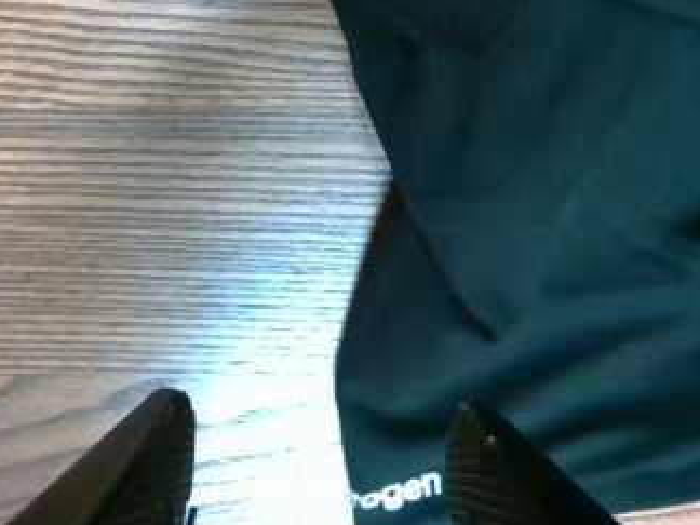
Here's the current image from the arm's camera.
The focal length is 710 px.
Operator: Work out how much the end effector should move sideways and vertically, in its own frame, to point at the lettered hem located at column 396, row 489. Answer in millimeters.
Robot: Right: 25 millimeters, down: 127 millimeters.
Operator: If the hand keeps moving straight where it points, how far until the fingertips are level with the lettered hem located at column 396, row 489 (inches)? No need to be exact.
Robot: About 4 inches.
